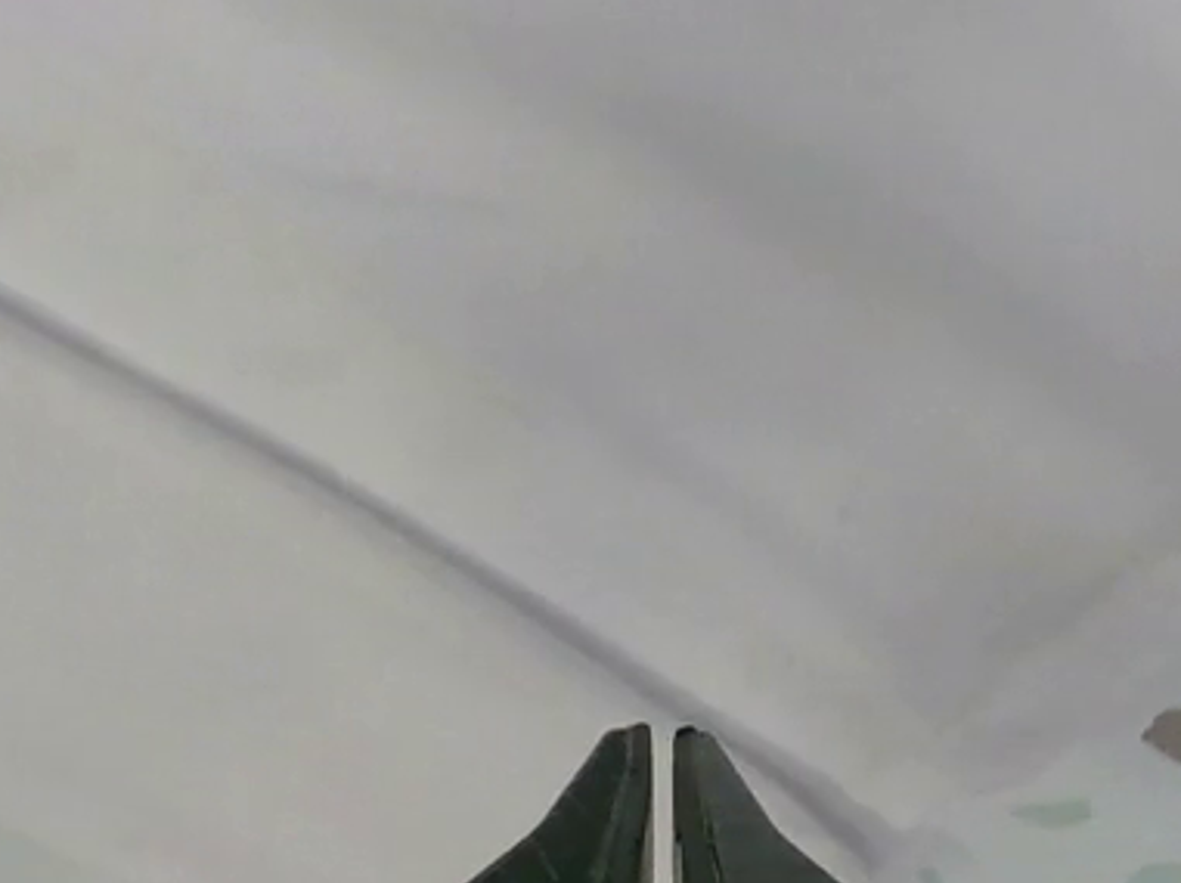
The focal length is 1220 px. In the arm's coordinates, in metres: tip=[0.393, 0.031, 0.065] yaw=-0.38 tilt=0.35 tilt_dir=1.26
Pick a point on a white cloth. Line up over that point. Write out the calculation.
White cloth: pixel (807, 298)
Spot straight below the gripper: (669, 546)
Offset right in the picture ≈ 0.020 m
Offset up in the picture ≈ 0.041 m
Picture right, in the arm's axes = (cos(yaw), sin(yaw)) = (cos(-0.38), sin(-0.38)) = (0.929, -0.371)
Picture up, in the arm's axes = (-sin(yaw), cos(yaw)) = (0.371, 0.929)
Move = offset right · picture right + offset up · picture up = 0.020 · (0.929, -0.371) + 0.041 · (0.371, 0.929) = (0.034, 0.031) m
Target = tip + move = (0.393, 0.031) + (0.034, 0.031) = (0.427, 0.062) m
Length of the move = √(0.034² + 0.031²) = 0.046 m
Already lined up (within 0.02 m)? 0.046 ≥ 0.02, so no
